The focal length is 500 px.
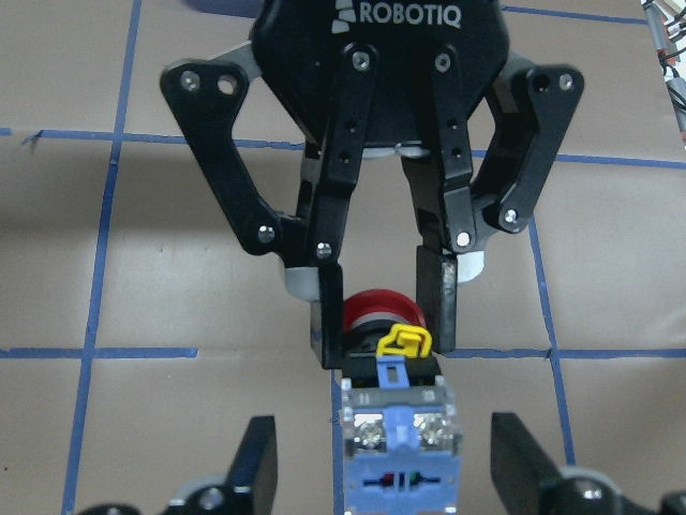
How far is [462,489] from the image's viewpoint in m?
0.48

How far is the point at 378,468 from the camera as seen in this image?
5.68 inches

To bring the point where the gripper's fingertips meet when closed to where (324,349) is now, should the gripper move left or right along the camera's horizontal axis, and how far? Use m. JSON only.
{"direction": "left", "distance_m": 0.019}

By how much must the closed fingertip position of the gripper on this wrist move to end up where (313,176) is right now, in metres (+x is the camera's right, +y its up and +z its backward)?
(-0.022, 0.084, -0.003)

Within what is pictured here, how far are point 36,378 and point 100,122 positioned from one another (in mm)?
283

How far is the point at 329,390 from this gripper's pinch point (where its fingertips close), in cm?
34.8

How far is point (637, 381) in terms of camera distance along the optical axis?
0.54m

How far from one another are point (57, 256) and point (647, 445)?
64.3cm

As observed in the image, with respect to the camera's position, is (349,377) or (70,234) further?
(70,234)

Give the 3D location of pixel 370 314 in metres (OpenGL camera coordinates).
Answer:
(0.009, -0.021, -0.184)

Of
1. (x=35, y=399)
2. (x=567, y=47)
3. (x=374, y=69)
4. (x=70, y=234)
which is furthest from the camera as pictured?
(x=567, y=47)

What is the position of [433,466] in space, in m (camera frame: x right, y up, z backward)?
(0.026, -0.060, -0.145)

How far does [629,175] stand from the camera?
0.63 metres

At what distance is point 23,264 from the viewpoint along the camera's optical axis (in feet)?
1.64

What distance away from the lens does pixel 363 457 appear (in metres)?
0.14

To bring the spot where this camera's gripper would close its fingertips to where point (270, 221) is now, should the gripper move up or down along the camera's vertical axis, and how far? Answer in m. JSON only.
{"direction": "up", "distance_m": 0.069}

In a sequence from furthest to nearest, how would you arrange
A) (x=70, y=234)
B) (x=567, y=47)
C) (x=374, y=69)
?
(x=567, y=47), (x=70, y=234), (x=374, y=69)

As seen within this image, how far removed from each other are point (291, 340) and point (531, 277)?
281 mm

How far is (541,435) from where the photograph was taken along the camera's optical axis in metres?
0.51

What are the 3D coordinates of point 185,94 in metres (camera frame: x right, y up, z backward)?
(-0.046, 0.047, -0.144)

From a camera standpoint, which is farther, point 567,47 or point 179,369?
point 567,47

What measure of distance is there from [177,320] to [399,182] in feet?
0.95

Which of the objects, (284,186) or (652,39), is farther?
(652,39)

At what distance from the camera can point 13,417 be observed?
0.45m

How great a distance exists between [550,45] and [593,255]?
309 millimetres

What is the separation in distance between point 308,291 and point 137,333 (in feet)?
1.25

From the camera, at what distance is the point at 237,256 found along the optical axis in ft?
1.74
